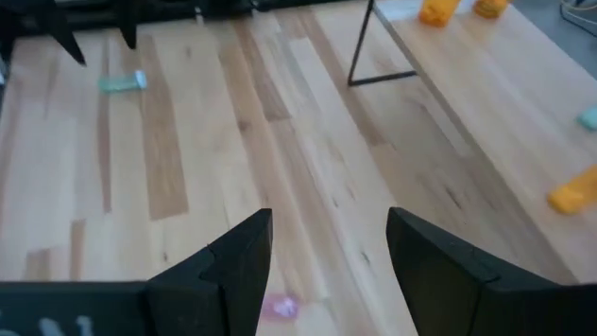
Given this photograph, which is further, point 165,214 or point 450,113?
point 165,214

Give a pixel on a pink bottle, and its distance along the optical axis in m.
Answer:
[282, 307], 0.327 m

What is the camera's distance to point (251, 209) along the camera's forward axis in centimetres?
38.9

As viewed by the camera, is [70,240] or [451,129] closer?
[70,240]

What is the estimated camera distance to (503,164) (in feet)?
0.89

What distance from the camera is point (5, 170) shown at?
0.39 metres

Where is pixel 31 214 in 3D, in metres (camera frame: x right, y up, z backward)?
(-0.318, -0.055, -0.366)

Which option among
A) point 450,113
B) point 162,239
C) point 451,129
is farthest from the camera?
point 451,129

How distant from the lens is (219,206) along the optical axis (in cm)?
38.8

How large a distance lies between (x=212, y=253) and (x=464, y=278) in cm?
5.5

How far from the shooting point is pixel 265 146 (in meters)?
0.44

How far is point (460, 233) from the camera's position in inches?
15.39

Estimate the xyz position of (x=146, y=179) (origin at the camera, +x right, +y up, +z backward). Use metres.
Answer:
(-0.198, -0.015, -0.402)

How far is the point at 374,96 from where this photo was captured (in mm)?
514

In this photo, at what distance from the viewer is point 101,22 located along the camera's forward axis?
21.63 inches

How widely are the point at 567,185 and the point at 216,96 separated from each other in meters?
0.45

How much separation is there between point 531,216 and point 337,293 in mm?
203

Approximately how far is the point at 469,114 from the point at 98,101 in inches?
19.84
